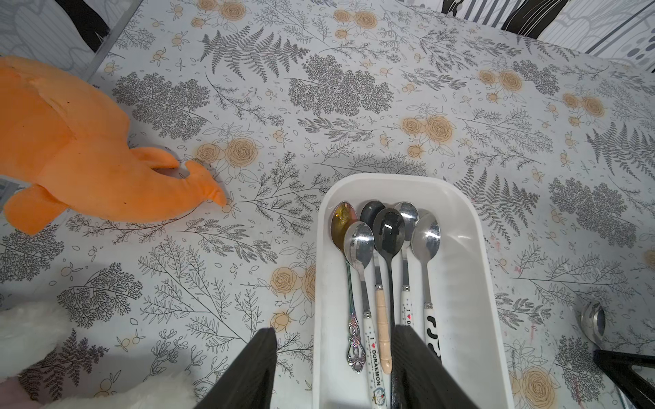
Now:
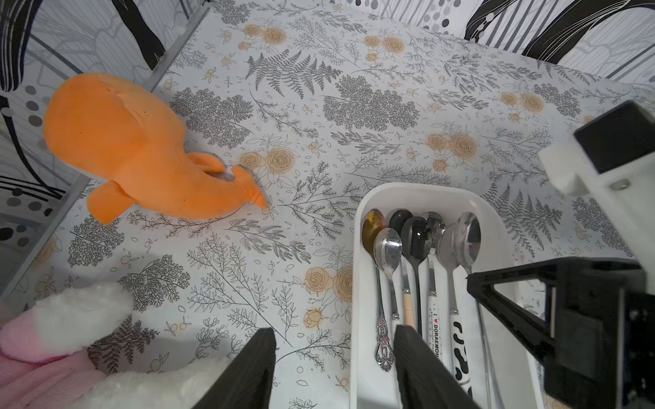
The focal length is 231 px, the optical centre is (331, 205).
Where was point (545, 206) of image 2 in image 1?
[522, 190]
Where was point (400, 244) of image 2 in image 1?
[372, 239]
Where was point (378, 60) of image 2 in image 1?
[349, 37]
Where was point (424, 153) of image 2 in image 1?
[399, 138]
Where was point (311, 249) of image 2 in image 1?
[278, 248]
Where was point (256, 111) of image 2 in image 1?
[213, 97]
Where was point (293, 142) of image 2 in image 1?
[256, 131]
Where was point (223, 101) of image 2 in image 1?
[175, 86]
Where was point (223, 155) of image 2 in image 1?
[176, 148]
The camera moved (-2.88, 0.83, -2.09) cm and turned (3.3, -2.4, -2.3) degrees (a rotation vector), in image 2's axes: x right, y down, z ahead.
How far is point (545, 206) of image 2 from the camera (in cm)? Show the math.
In image 1: (522, 190)
Lens distortion: small
Without the rotation = (522, 190) rotated by (-3.3, 2.4, 2.3) degrees = (539, 211)
Shift in x = 539 - 545 = -6 px, too small to triangulate
Depth by eye ≈ 33.6 cm
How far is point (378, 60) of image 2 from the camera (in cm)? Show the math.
In image 1: (349, 37)
Lens distortion: small, but non-square pixels can throw off triangulation
Depth by eye ≈ 40.6 cm
